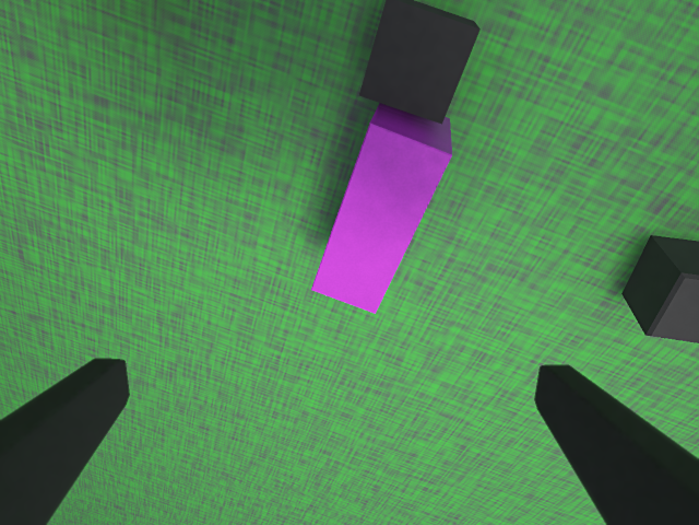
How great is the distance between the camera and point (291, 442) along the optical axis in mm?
356

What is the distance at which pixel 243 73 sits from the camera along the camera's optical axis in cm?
20.5

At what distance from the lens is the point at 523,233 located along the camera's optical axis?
0.224m

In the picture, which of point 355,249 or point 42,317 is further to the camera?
point 42,317

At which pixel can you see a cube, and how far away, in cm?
[418, 58], 15.8 cm

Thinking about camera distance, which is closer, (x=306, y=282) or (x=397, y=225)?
(x=397, y=225)

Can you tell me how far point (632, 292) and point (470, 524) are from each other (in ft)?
0.863

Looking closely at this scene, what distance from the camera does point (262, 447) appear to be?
368mm

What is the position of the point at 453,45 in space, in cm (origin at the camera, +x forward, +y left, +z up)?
(15.4, -3.7, 7.6)

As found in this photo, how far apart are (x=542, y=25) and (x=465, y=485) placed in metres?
0.320

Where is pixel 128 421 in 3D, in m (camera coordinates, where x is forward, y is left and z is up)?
(0.381, 0.192, -0.138)

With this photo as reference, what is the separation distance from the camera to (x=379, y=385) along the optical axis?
0.993 ft

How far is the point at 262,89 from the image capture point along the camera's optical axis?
208 millimetres

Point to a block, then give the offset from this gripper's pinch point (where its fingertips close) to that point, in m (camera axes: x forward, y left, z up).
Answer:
(382, 205), offset (0.075, -0.016, 0.049)

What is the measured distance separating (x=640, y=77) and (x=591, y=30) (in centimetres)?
2.9

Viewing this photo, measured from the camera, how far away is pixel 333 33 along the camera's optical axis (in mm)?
190

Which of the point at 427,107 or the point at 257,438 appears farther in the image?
the point at 257,438

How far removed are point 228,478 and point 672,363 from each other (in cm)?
36.1

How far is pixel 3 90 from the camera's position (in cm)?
23.1
